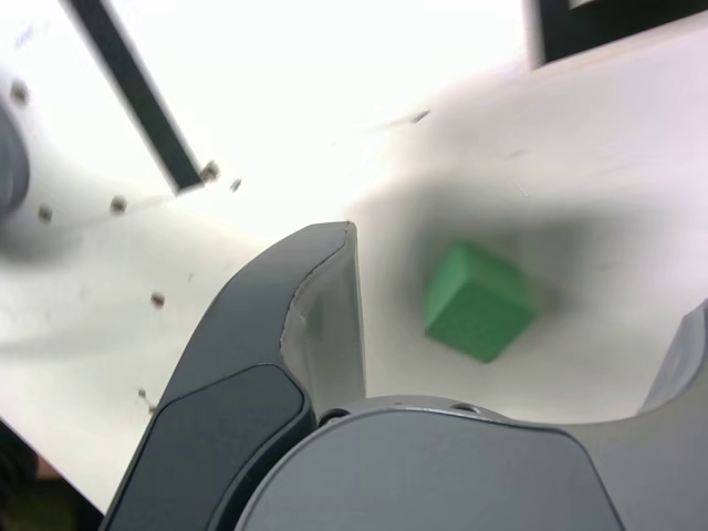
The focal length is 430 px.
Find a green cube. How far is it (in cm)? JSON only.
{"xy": [480, 306], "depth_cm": 19.9}
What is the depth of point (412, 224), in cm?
22.9
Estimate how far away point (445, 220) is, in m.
0.225
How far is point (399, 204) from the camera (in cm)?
22.3
